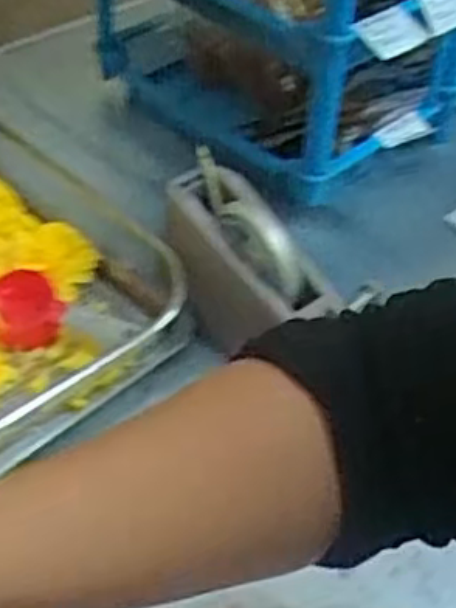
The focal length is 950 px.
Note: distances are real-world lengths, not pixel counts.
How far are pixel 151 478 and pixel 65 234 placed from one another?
442 millimetres

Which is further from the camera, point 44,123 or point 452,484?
point 44,123

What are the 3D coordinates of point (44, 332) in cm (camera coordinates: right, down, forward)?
(-13.8, 2.1, 73.8)

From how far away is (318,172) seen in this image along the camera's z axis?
0.858m

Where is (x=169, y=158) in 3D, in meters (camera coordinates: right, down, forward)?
(-0.057, -0.143, 0.939)

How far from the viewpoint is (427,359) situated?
38.7cm

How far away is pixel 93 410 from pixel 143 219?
271 millimetres

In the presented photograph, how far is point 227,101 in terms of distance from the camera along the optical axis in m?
0.995

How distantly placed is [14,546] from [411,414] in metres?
0.164

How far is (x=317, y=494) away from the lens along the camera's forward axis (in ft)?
1.317

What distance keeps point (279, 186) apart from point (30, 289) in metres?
0.240

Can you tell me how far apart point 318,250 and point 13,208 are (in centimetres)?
26.7

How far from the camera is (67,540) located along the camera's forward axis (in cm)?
36.8

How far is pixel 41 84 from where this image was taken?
3.245 ft

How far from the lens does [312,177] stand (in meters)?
0.856

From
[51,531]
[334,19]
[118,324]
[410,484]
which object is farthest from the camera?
[334,19]

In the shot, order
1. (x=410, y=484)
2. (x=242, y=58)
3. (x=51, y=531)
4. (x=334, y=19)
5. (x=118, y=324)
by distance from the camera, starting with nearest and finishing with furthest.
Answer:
(x=51, y=531), (x=410, y=484), (x=118, y=324), (x=334, y=19), (x=242, y=58)

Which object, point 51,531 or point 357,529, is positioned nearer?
point 51,531

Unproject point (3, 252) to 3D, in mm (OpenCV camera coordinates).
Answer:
(-174, -41, 758)

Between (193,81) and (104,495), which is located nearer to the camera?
(104,495)

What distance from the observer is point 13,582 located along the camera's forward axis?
36.3cm

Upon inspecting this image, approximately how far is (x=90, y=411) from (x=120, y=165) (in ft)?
1.070

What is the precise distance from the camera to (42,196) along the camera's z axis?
829 millimetres
